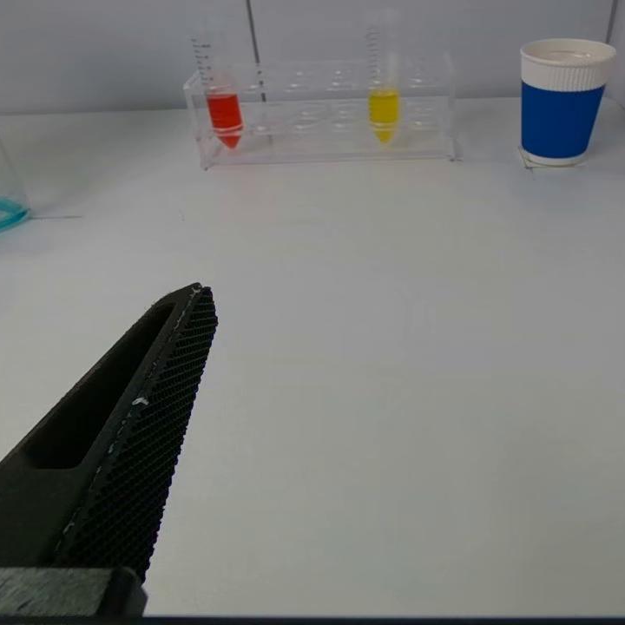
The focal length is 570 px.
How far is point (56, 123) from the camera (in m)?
0.645
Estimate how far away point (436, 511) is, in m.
0.241
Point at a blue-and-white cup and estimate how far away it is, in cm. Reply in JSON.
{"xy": [567, 63], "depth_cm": 44.3}
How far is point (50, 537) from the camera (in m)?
0.066
